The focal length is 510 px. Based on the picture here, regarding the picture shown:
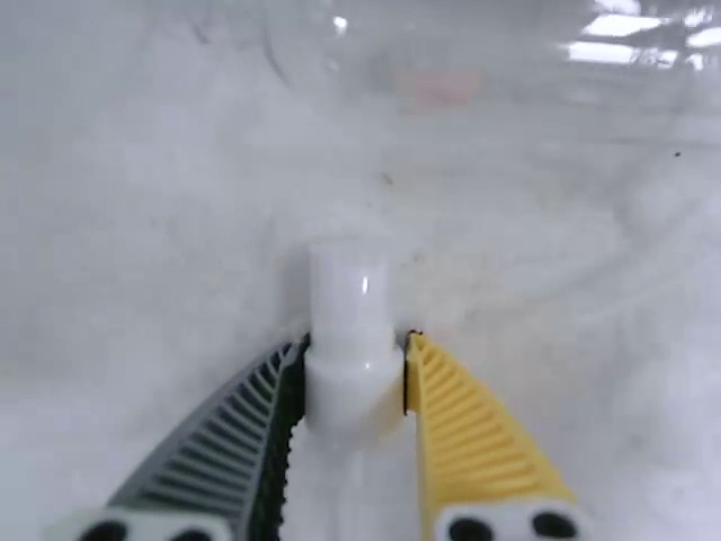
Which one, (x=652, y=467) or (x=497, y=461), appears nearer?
(x=497, y=461)

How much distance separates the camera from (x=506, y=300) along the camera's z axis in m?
0.131

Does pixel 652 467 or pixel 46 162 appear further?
pixel 652 467

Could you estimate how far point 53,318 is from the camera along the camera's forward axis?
0.390 feet

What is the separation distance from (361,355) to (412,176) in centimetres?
4.4

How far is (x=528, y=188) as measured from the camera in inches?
4.92

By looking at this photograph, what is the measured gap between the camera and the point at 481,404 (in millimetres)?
103

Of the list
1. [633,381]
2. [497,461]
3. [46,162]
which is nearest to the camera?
[497,461]

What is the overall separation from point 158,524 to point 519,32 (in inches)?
4.72

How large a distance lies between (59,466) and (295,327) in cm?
6.8

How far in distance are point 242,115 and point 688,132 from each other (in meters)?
0.108

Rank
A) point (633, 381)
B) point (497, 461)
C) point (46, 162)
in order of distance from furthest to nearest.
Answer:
point (633, 381) → point (46, 162) → point (497, 461)

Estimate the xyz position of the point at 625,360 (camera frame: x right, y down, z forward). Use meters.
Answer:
(0.071, 0.024, 0.138)

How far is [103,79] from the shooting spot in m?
0.109

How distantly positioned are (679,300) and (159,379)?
0.136 metres

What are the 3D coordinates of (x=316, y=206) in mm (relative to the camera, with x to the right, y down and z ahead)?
(-11, -15, 120)

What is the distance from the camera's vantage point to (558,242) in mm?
129

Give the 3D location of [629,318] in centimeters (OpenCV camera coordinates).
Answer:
(7.1, 1.2, 13.6)

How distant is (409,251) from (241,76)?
0.055 m

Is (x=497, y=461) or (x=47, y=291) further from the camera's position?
(x=47, y=291)

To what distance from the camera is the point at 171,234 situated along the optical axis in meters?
0.118

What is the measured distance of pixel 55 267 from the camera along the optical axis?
116mm

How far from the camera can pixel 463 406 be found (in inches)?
4.05
